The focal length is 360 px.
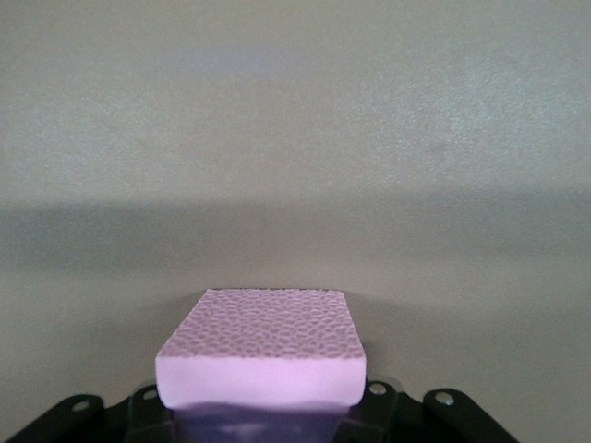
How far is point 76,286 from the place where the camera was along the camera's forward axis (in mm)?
158

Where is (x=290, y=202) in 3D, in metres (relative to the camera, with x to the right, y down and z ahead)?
(-0.003, -0.009, 0.154)

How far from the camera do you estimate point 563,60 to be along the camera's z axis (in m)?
0.147

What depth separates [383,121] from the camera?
0.150 m

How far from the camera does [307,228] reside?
0.510ft

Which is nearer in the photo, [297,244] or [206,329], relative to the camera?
[206,329]

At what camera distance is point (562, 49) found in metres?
0.146

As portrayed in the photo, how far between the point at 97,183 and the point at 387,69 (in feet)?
0.433

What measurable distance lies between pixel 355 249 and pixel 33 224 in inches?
5.57

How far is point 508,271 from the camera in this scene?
15.8cm

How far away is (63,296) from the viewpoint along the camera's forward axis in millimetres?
159

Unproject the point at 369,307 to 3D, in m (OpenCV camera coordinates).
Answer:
(0.032, 0.038, 0.160)

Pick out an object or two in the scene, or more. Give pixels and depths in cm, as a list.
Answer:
- pale pink foam cube [259, 348]: 10.2 cm

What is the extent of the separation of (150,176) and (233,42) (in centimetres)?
6.6

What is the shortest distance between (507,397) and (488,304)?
4.7 centimetres

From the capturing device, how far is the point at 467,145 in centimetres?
15.1

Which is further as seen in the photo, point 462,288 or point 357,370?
point 462,288
